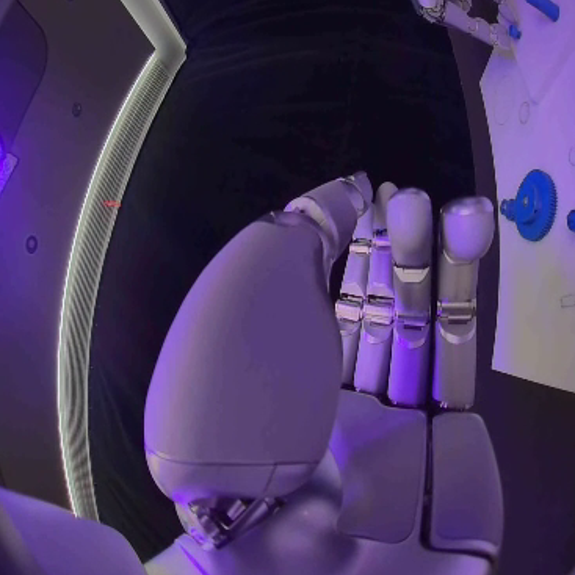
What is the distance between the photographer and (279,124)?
73.8 centimetres

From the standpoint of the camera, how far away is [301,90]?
2.338ft

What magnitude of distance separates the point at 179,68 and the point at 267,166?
140.0cm

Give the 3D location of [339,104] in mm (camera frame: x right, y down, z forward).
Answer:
(176, -531, 641)

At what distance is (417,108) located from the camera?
1.713 ft

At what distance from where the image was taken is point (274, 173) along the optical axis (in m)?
0.723

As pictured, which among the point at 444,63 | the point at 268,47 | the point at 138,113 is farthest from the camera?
the point at 138,113

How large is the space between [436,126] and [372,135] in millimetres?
223

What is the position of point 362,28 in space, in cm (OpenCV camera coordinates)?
(30.2, -90.5, 61.3)

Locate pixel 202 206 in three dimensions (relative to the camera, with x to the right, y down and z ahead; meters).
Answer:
(-0.368, -0.272, 0.856)

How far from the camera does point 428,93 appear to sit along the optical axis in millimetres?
505

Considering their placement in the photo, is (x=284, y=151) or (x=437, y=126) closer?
(x=437, y=126)

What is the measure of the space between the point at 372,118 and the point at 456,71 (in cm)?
41.1

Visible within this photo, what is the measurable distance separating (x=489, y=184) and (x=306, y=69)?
2.695 ft

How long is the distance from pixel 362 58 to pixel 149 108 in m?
1.529

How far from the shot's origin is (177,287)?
86.6 centimetres

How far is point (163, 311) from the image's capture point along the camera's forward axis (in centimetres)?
88.9

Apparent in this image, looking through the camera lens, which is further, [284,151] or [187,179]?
[187,179]

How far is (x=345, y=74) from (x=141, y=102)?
149.9 centimetres

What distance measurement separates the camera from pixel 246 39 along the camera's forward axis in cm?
90.8

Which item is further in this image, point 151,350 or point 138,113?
point 138,113

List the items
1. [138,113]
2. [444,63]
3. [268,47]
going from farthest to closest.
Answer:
1. [138,113]
2. [268,47]
3. [444,63]

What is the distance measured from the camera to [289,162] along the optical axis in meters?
0.705
